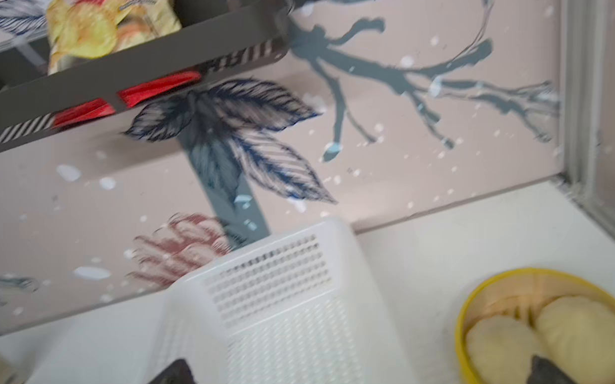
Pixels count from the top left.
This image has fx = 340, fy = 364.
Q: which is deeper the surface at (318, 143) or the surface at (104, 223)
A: The surface at (104, 223).
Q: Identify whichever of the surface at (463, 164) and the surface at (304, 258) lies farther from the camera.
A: The surface at (463, 164).
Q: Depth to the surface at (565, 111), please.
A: 0.51 metres.
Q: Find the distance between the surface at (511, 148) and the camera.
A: 0.57 metres.
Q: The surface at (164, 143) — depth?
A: 0.62 metres.
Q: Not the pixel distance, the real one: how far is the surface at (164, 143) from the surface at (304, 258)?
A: 0.32 metres.
